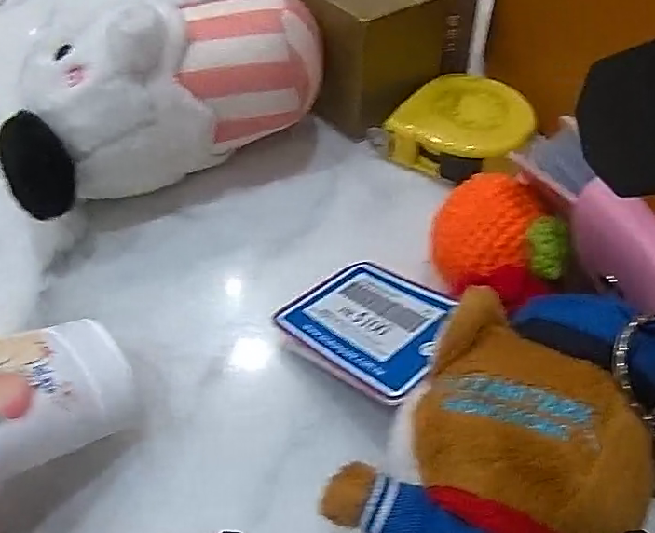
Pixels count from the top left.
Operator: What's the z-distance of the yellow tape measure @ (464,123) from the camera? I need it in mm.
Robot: 251 millimeters
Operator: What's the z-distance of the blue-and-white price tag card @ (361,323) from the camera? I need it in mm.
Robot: 198 millimeters
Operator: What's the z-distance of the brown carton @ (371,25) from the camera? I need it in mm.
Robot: 232 millimeters
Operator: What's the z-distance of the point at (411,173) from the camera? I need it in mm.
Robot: 261 millimeters
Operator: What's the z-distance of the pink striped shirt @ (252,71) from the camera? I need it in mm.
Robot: 221 millimeters
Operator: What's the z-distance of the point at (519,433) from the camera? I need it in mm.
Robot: 138 millimeters
